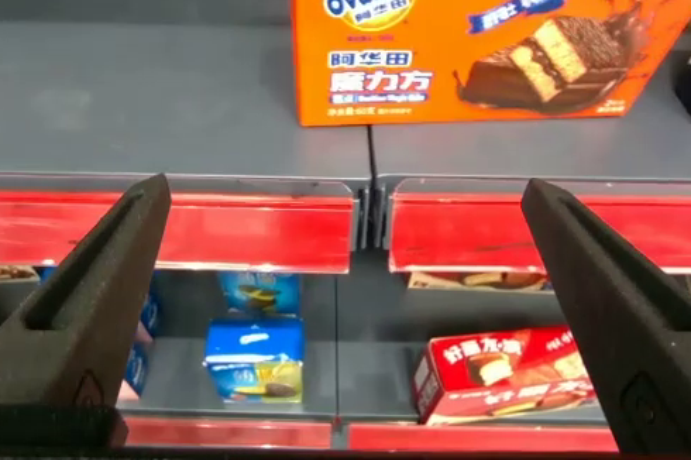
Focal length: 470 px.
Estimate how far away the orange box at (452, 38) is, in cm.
23.4
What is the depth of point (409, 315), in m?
0.624
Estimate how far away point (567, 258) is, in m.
0.101
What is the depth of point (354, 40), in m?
0.224
